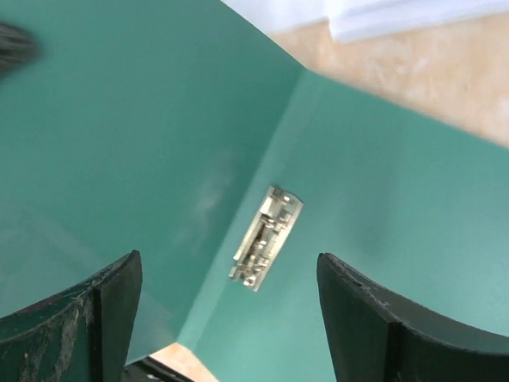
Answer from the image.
The lateral move that lines the hand up with the metal clip seen at (x=264, y=238) is 2.9 cm right.
Along the gripper's pointing direction, the metal clip seen at (x=264, y=238) lies ahead of the fingertips by 12.8 cm.
